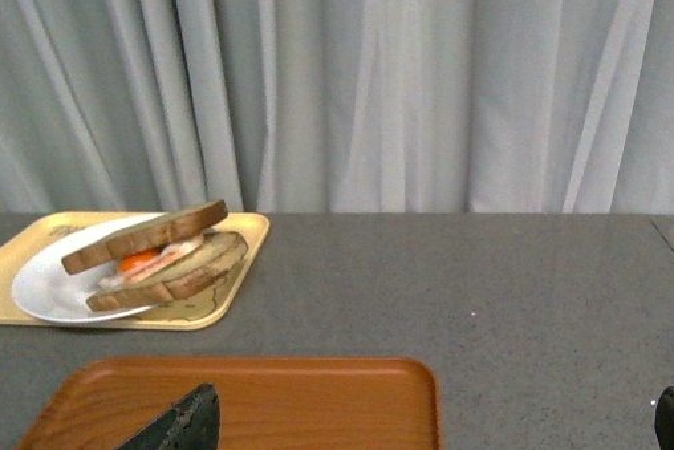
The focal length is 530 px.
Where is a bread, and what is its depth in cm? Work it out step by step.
Position in the image: (186, 276)
Opposite edges: (114, 310), (244, 240)
Apparent size = √((244 − 114)² + (310 − 240)²) = 148 px
Real size ≈ 13.6 cm
Depth = focal length × real size / apparent size = 530 × 13.6 / 148 = 48.7 cm
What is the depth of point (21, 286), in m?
0.541
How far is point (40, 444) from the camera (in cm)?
39.1
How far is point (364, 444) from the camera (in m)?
0.387
